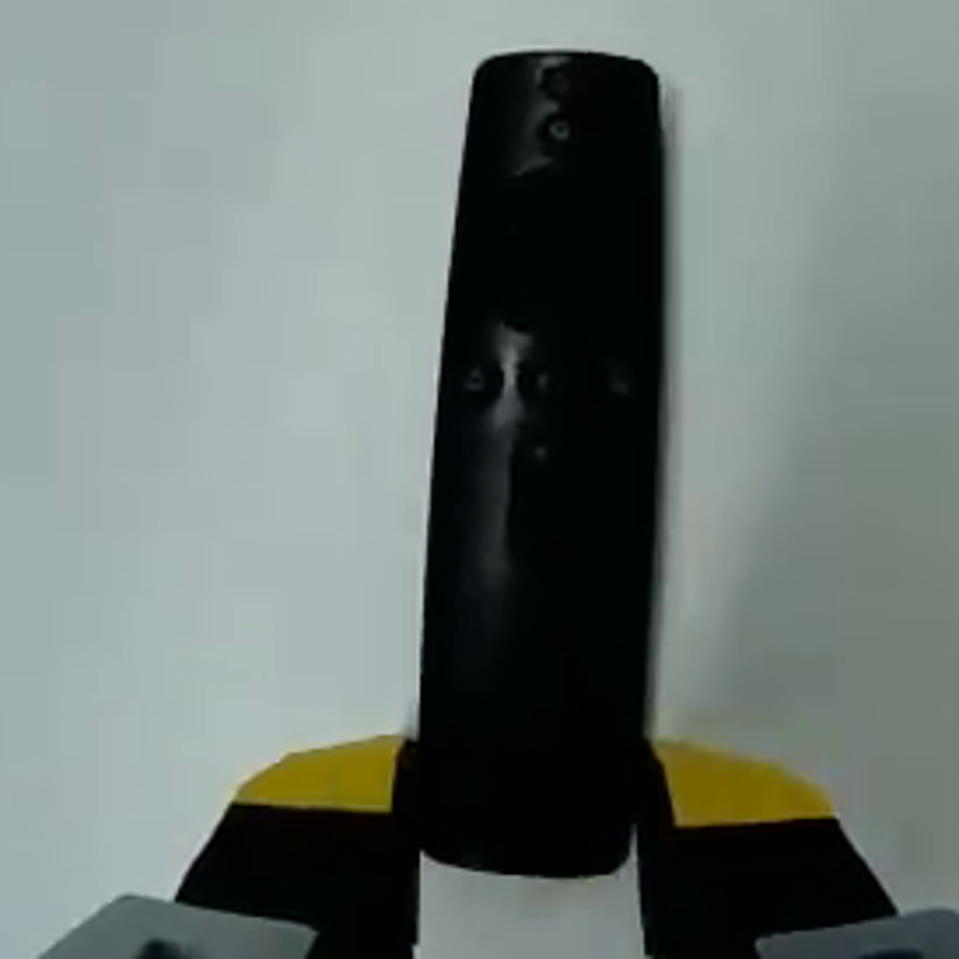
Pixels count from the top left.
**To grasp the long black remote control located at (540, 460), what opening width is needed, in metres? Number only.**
0.036

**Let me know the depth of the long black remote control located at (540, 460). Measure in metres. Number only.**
0.113

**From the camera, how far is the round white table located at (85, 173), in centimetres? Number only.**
15.4

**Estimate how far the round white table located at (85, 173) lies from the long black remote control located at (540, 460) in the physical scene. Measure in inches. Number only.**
5.4

